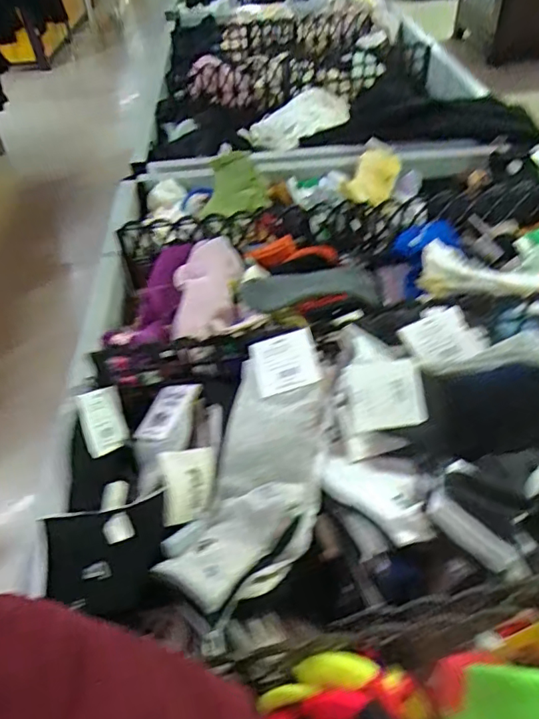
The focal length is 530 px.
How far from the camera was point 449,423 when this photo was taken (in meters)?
0.529

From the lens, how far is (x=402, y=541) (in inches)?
17.00

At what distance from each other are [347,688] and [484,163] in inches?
37.63

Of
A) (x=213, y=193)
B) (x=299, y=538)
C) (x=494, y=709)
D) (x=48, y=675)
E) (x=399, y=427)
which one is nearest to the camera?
(x=48, y=675)

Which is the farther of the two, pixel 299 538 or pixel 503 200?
pixel 503 200

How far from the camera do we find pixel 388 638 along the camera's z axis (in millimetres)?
388

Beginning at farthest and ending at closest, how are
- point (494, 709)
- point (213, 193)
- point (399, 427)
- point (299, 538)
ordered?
point (213, 193), point (399, 427), point (299, 538), point (494, 709)

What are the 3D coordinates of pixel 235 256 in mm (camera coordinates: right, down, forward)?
(-51, -156, 802)

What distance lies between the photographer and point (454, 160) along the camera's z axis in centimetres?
104.5

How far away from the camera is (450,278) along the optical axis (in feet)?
2.367

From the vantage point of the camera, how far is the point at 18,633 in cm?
26.0

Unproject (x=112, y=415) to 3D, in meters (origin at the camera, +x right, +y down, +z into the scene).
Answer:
(-0.184, 0.065, 0.620)

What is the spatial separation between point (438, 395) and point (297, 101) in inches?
45.03

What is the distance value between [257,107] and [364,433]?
1267mm

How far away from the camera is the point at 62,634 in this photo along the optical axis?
0.277 m

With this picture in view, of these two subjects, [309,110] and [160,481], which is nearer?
[160,481]

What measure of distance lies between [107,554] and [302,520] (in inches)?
6.78

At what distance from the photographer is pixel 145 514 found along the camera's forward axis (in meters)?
0.478

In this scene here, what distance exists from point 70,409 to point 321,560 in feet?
1.032

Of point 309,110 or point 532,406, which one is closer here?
point 532,406

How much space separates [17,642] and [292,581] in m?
0.276

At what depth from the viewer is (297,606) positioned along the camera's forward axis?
485mm

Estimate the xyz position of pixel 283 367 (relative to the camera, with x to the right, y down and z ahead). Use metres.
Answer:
(0.015, 0.009, 0.570)
